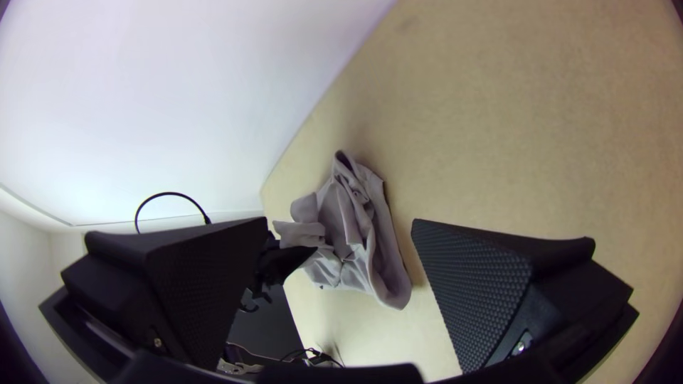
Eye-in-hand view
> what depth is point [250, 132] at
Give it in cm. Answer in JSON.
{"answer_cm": 53.7}
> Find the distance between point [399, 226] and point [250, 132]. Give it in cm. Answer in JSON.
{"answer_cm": 39.7}
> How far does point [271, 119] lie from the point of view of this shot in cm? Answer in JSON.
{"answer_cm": 51.6}
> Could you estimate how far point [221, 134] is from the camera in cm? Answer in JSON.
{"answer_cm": 50.5}
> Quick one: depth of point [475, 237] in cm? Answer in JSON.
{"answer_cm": 6.3}
